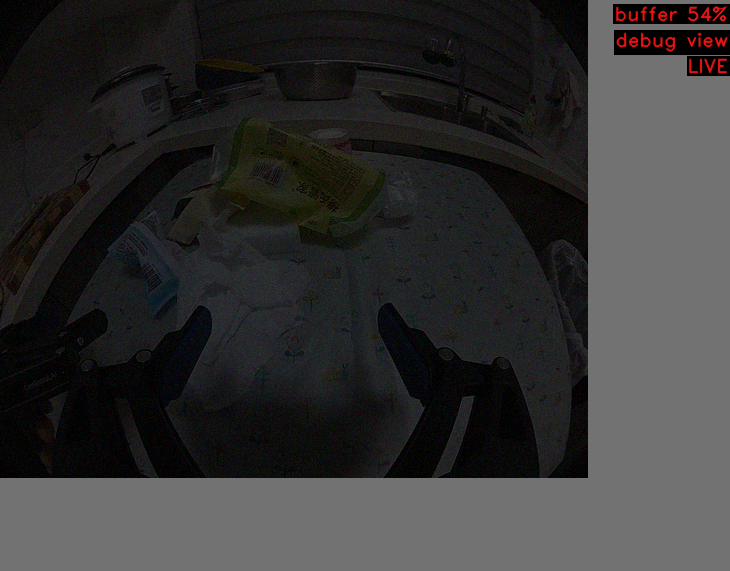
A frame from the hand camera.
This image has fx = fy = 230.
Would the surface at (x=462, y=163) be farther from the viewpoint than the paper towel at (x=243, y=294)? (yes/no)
yes
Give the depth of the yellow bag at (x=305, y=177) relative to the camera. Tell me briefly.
Roughly 21.8 centimeters from the viewpoint.
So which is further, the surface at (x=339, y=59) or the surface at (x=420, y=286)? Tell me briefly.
The surface at (x=339, y=59), it's more distant.
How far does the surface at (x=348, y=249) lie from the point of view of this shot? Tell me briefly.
It's roughly 24.1 centimeters from the lens.
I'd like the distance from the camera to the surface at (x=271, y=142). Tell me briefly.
About 19.8 centimeters.
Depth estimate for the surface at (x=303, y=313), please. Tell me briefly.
About 19.3 centimeters from the camera.
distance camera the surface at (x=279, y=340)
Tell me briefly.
Somewhere near 17.9 centimeters.
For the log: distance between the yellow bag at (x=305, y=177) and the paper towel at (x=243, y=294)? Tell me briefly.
My estimate is 12.7 centimeters.
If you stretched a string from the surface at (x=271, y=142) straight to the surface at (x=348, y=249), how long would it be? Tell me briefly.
I get 13.5 centimeters.
